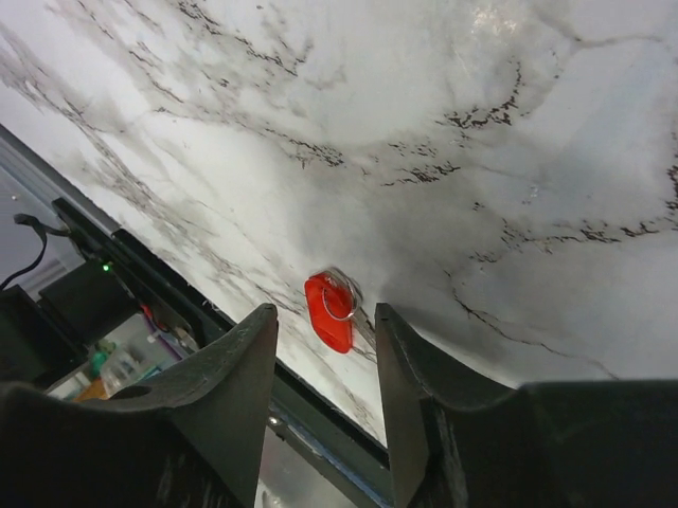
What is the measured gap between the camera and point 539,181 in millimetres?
87

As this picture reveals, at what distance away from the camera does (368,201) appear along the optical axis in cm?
12.4

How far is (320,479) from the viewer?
39.4cm

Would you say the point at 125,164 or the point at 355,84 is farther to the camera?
the point at 125,164

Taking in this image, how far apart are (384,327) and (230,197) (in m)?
0.093

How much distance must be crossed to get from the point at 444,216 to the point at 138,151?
17.0 cm

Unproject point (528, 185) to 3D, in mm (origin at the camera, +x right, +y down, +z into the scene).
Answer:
(40, -15, 89)

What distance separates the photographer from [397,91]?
0.096m

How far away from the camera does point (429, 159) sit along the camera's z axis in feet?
0.332

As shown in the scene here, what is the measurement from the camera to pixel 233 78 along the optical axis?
0.424 ft

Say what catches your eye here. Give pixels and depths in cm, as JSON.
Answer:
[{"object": "red key", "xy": [329, 314], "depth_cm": 17.0}]

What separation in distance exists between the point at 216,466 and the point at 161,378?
2.0cm

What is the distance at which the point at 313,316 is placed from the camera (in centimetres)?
17.9

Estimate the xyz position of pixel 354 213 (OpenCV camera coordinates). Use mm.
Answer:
(4, -14, 131)

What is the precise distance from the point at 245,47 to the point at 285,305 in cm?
12.2

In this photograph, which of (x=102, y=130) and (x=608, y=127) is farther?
(x=102, y=130)

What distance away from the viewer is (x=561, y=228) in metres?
0.090

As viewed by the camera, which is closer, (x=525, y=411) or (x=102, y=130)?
(x=525, y=411)
